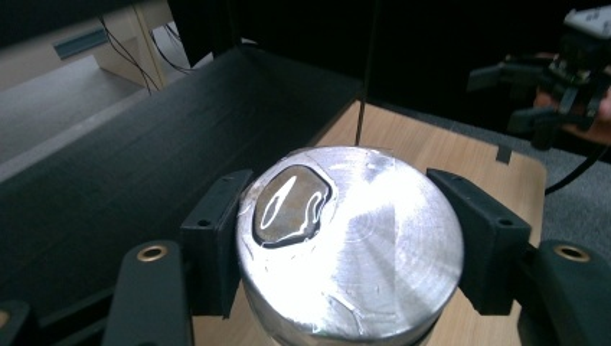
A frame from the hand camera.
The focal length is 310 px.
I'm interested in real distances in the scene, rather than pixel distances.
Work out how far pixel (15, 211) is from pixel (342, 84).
39.9 centimeters
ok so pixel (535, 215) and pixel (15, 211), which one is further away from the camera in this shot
pixel (535, 215)
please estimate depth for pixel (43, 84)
192.6 centimeters
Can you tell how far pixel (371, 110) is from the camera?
71.4 centimeters
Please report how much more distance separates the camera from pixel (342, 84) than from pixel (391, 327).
38.9 centimeters
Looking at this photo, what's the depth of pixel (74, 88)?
191.1 centimeters
